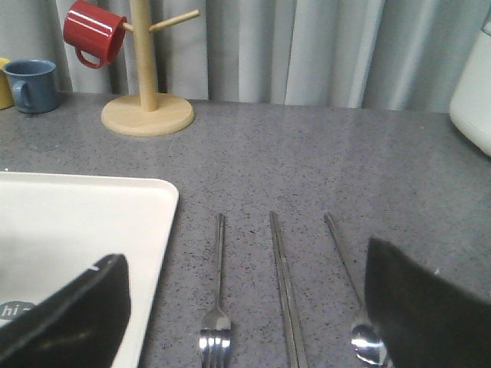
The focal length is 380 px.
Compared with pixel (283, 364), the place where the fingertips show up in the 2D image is higher.
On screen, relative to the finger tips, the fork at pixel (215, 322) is lower.
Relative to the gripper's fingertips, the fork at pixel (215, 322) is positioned 1 inch to the left, 6 inches down and 6 inches forward.
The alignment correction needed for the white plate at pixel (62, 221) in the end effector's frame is 8 inches to the left and 5 inches down.
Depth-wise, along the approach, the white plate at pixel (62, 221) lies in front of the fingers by 10 inches.
